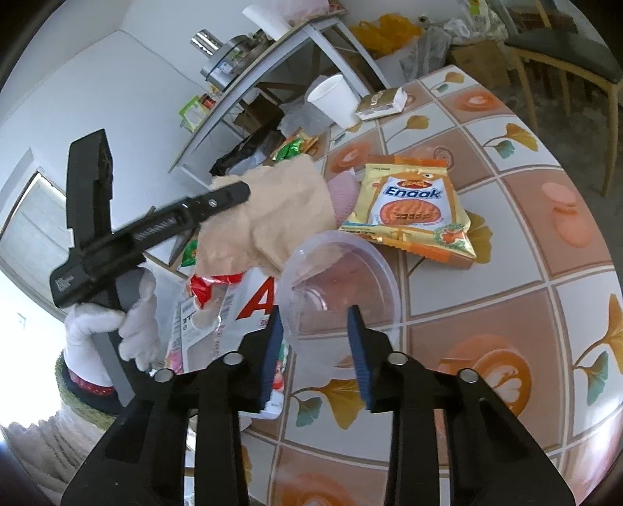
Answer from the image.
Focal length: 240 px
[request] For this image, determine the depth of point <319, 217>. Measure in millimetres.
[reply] 207 mm
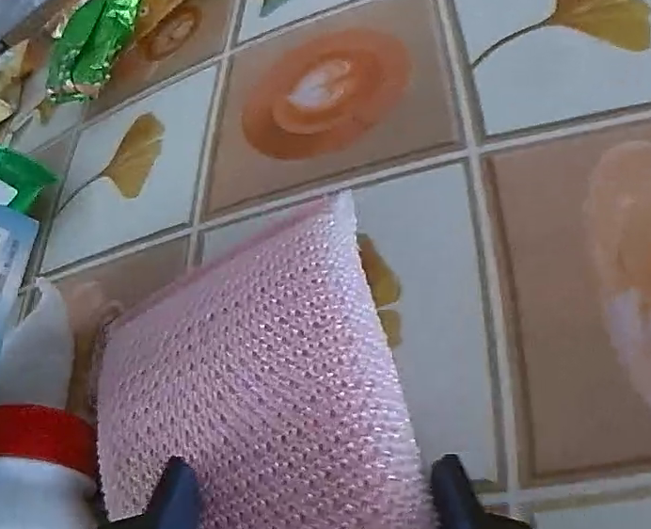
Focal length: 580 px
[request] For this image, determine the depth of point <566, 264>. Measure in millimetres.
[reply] 146 mm
